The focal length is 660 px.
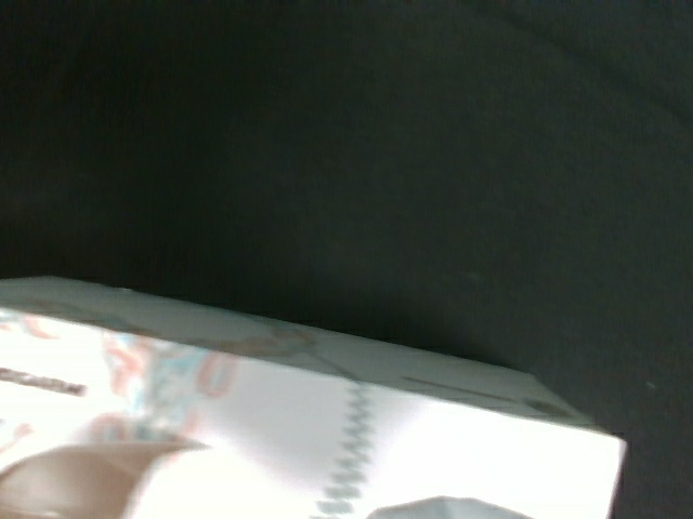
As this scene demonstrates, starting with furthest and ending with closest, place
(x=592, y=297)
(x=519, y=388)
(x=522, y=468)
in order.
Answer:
(x=592, y=297) > (x=519, y=388) > (x=522, y=468)

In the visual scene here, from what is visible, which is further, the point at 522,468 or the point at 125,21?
the point at 125,21

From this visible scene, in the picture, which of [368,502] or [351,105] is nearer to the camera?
[368,502]

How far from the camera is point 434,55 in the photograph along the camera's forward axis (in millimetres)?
276

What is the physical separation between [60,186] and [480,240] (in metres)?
0.178

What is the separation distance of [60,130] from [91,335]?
0.431ft

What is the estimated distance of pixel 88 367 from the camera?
0.602 feet

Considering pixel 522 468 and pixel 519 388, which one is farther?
pixel 519 388

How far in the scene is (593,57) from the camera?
27.4 cm

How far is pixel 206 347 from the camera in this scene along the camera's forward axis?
18.5 centimetres

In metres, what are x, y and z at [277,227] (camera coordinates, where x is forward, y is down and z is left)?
(0.277, -0.014, 0.029)

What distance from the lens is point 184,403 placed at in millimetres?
183

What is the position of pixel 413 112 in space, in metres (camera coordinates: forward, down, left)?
(0.276, -0.062, -0.027)

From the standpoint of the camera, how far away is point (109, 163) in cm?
27.8

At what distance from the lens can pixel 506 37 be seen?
27.5 centimetres

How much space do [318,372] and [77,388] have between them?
67 mm

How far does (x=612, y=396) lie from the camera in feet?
0.901

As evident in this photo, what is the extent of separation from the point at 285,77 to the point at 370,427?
160 millimetres

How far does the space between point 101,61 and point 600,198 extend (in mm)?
216

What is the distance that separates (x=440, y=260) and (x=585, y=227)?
6.1 centimetres

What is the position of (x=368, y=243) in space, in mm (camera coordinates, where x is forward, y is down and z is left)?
(276, -7, -9)

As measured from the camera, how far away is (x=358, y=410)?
0.181 meters

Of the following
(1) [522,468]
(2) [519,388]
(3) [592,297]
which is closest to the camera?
(1) [522,468]
